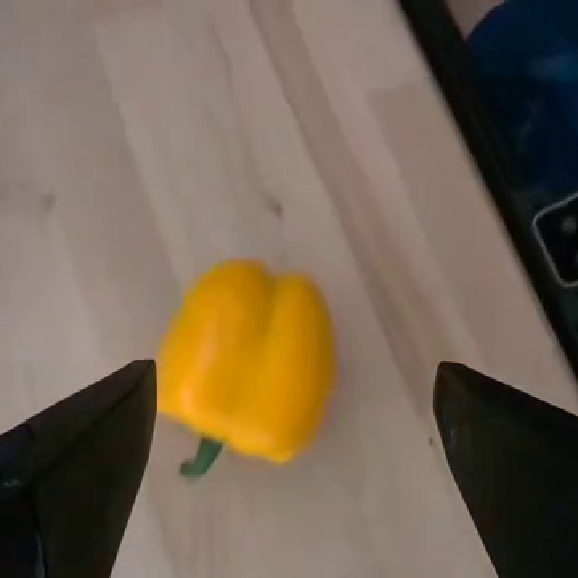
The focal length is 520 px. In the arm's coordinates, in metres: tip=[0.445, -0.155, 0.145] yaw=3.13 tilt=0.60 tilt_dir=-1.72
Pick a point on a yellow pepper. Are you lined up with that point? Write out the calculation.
Yellow pepper: pixel (248, 362)
Spot straight below the gripper: (257, 402)
Error right in the image ≈ -0.004 m
Error up in the image ≈ 0.015 m
Image right, in the arm's axes = (cos(yaw), sin(yaw)) = (cos(3.13), sin(3.13)) = (-1.000, 0.012)
Image up, in the arm's axes = (-sin(yaw), cos(yaw)) = (-0.012, -1.000)
Move = error right · image right + error up · image up = -0.004 · (-1.000, 0.012) + 0.015 · (-0.012, -1.000) = (0.004, -0.015) m
Target = tip + move = (0.445, -0.155) + (0.004, -0.015) = (0.449, -0.170) m
Distance to move = √(0.004² + (-0.015)²) = 0.016 m
Lined up (within 0.02 m)? 0.016 < 0.02, so yes
